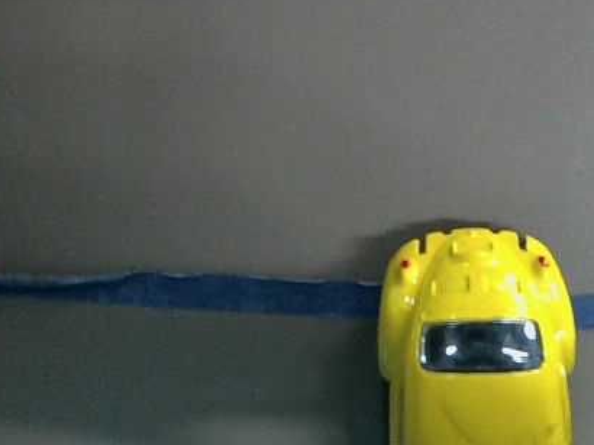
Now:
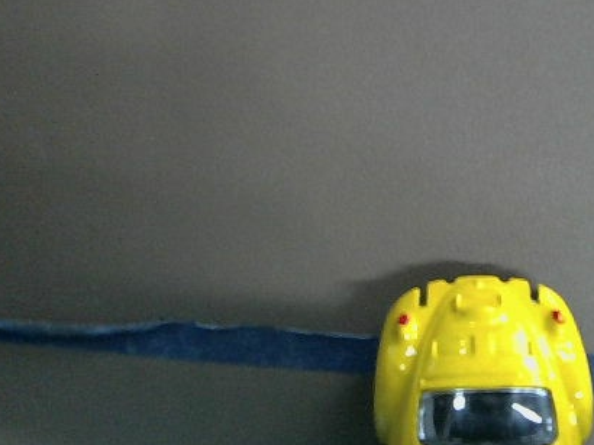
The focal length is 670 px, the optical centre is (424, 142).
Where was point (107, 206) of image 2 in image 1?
[80, 168]
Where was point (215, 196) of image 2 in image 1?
[180, 156]
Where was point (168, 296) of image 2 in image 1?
[138, 250]
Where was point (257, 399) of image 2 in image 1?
[221, 344]
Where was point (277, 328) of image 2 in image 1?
[239, 277]
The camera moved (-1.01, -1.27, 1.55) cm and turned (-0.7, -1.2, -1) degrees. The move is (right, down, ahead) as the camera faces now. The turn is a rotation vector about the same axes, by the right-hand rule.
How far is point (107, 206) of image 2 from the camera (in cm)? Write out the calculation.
In image 1: (80, 168)
Lens distortion: small
Without the rotation = (80, 168) rotated by (0.7, 1.2, 1) degrees = (97, 154)
Parallax in y = 154 - 206 = -52 px
Pixels from centre = 154 - 142 = 12 px
Depth = (focal length * move down - pixels from centre * move ahead) / parallax = (670 * (-1.27) - 12 * 1.55) / (-52) = (-850.9 - 18.6) / (-52) = -869.5 / (-52) = 16.7 cm
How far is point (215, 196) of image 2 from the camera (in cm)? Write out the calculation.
In image 1: (180, 156)
Lens distortion: small
Without the rotation = (180, 156) rotated by (0.7, 1.2, 1) degrees = (196, 144)
Parallax in y = 144 - 196 = -52 px
Pixels from centre = 144 - 142 = 2 px
Depth = (focal length * move down - pixels from centre * move ahead) / parallax = (670 * (-1.27) - 2 * 1.55) / (-52) = (-850.9 - 3.1) / (-52) = -854 / (-52) = 16.4 cm
